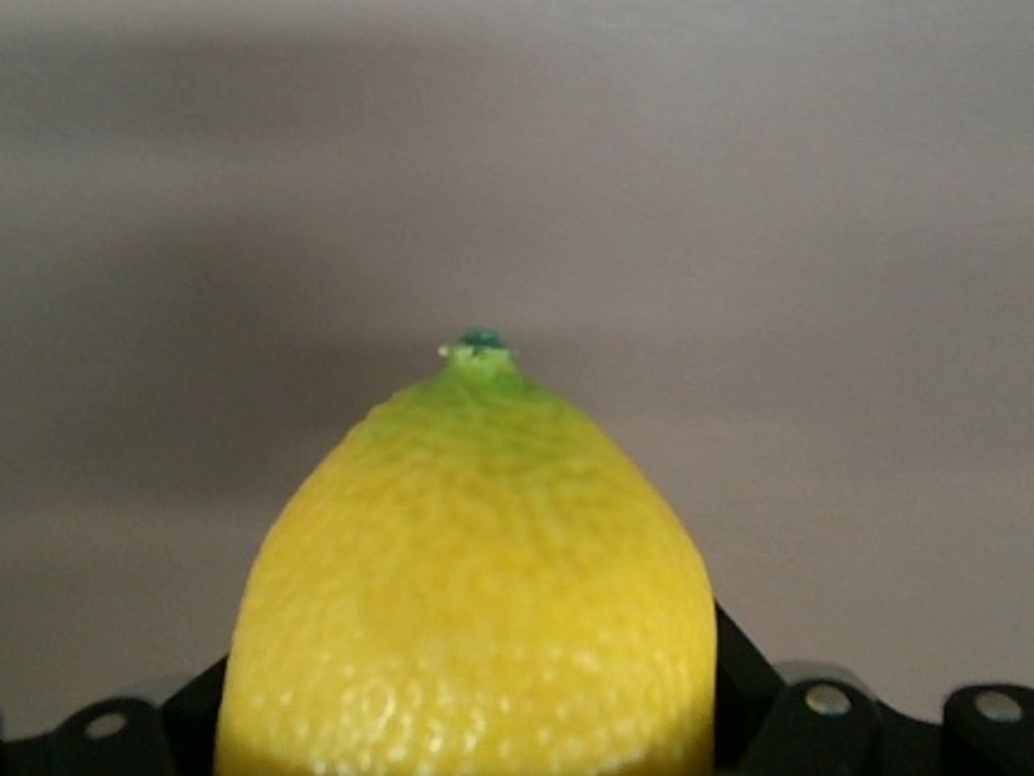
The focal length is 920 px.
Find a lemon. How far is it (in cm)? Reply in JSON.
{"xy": [476, 632], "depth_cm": 9.3}
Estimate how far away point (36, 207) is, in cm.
25.1
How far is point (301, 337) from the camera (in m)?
0.270
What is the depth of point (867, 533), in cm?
31.0
